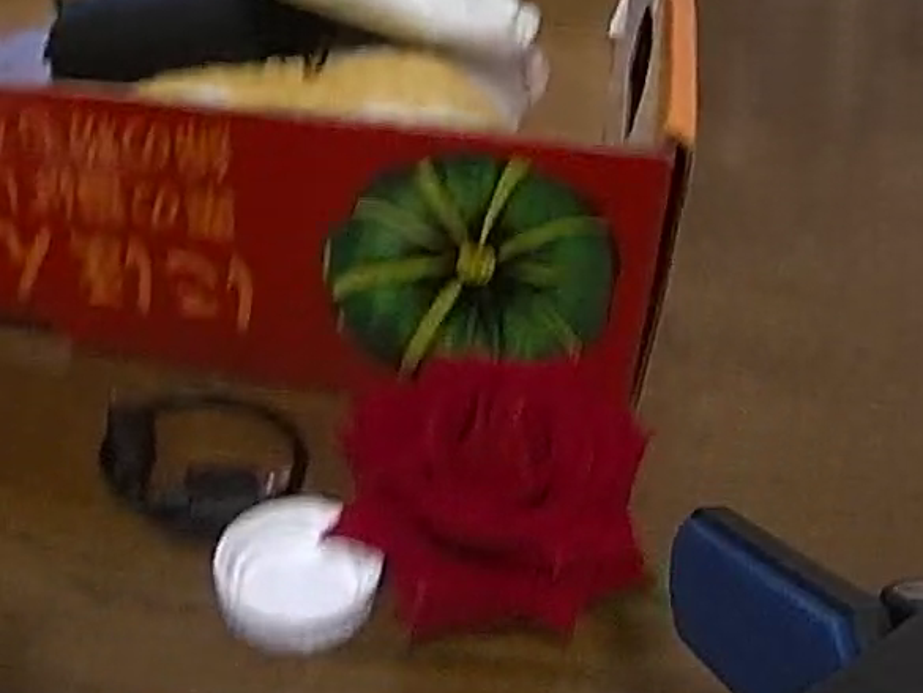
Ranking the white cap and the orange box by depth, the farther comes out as the orange box.
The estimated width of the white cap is 26 mm.
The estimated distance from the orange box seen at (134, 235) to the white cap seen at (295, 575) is 83 mm.
